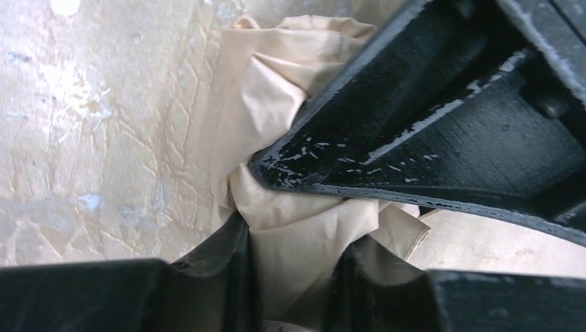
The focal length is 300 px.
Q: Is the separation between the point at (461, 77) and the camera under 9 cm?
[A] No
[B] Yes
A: [B]
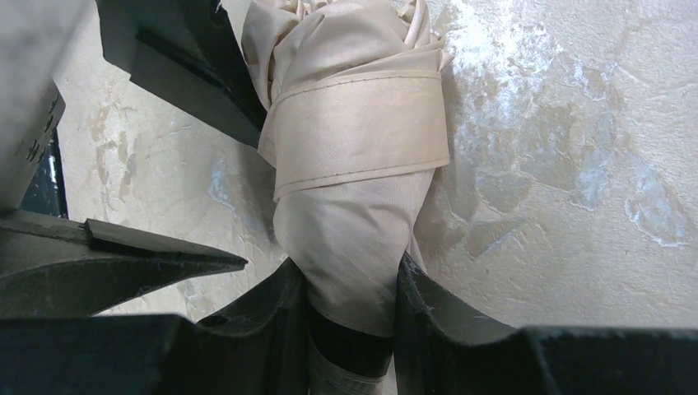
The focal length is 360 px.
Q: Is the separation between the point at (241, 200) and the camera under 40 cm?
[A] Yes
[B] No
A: [A]
